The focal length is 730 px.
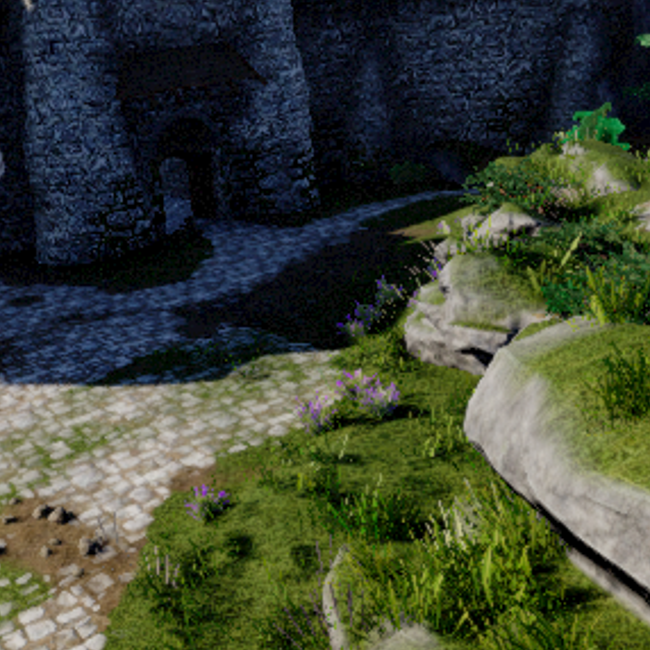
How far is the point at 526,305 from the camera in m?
12.2

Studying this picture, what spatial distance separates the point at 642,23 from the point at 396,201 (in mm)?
10771

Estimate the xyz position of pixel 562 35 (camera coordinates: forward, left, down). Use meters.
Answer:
(33.16, -8.88, -11.25)

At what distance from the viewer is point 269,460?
457 inches

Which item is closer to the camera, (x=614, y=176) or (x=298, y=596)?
(x=298, y=596)

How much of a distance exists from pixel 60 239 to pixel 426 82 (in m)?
18.3

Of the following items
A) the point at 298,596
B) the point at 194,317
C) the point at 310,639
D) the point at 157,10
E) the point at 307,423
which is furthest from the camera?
the point at 157,10

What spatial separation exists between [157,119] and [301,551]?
2205 centimetres

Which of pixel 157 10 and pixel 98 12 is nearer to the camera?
pixel 98 12

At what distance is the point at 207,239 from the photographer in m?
27.5

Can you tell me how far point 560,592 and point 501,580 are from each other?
1.77ft

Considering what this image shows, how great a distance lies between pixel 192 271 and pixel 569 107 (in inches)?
701

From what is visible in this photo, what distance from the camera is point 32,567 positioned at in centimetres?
910

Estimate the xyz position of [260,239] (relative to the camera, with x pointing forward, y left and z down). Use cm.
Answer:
(2673, 254, -296)

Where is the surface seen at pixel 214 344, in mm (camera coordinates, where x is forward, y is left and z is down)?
(16521, 2602, 476)

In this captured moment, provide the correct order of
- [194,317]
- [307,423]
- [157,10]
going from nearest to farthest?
[307,423]
[194,317]
[157,10]

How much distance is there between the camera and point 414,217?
28.4 metres

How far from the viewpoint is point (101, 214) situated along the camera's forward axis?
83.2 ft

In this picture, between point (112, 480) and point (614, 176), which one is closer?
point (112, 480)

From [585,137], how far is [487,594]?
20.4 metres

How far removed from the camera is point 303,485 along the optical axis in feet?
33.5

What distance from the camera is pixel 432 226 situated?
26775 mm

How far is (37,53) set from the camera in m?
24.0
